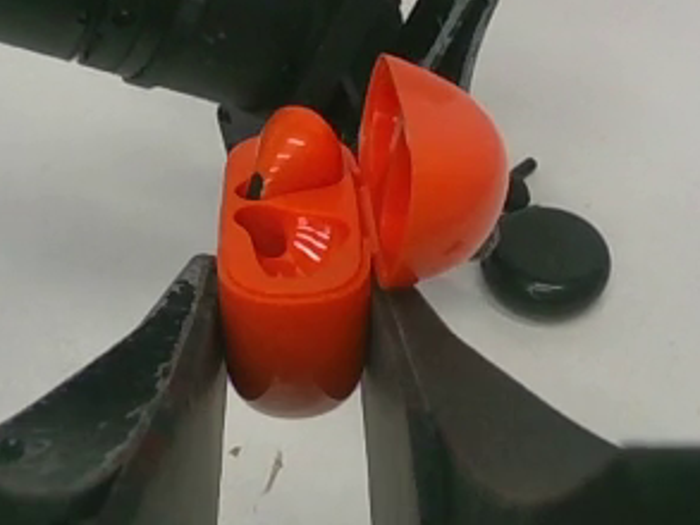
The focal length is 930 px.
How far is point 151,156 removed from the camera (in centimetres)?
43.8

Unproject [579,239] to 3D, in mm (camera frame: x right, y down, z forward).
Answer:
(88, -9, 362)

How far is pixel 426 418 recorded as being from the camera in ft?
0.285

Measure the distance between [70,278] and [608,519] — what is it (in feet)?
1.216

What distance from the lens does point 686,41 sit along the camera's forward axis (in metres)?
0.467

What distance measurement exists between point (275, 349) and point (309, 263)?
12mm

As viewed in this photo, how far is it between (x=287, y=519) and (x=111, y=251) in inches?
5.81

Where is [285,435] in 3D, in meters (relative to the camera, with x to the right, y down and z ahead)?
(-0.023, 0.061, 0.336)

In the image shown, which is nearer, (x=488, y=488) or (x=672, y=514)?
(x=672, y=514)

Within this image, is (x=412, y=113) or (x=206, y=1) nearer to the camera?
(x=412, y=113)

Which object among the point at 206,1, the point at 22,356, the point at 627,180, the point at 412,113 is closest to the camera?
the point at 412,113

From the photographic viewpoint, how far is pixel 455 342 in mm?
109

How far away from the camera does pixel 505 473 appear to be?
71 millimetres

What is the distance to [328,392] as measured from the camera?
0.128m

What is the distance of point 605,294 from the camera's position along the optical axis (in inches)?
14.45

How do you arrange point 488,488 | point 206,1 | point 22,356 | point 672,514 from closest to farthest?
point 672,514, point 488,488, point 206,1, point 22,356

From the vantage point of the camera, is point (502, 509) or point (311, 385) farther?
point (311, 385)

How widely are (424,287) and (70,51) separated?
0.182 meters

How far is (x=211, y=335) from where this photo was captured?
116mm

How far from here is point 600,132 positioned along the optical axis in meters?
0.427

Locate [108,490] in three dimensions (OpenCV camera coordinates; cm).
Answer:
(-1.6, 1.5, 6.3)

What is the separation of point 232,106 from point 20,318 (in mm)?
162

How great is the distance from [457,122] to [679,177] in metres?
0.311
